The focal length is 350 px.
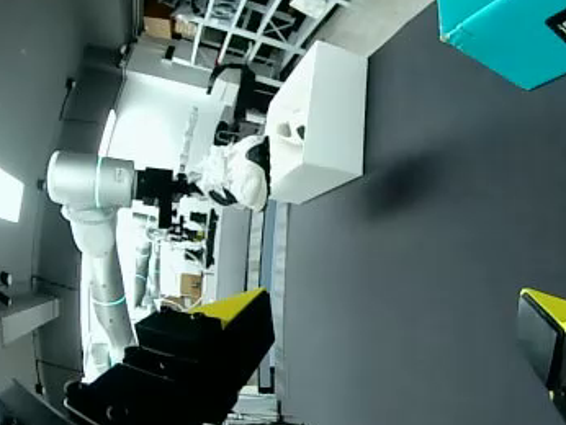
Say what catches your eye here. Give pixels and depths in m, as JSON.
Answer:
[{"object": "white shoebox", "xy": [324, 118], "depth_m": 0.695}]

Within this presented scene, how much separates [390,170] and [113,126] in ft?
15.456

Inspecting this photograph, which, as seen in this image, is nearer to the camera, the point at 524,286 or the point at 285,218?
the point at 524,286

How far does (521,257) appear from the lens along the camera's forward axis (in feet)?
1.075

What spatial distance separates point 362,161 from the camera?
2.337 ft

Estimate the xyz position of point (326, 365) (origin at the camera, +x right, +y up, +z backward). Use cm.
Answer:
(8.2, -37.6, -78.6)

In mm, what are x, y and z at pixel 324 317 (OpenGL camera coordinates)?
(91, -260, -819)

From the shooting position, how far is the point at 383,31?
230.2cm

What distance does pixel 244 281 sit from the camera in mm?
1736

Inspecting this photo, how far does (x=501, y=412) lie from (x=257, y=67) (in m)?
5.007

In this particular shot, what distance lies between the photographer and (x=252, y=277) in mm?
1600

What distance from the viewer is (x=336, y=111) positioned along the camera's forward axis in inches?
27.81

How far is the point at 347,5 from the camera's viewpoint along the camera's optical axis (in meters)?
2.961

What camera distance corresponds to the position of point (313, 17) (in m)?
3.302

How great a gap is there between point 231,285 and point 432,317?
1.773 metres

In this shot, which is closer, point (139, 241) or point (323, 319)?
point (323, 319)

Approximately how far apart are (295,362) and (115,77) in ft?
15.921

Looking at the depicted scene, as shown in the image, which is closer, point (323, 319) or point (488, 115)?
point (488, 115)
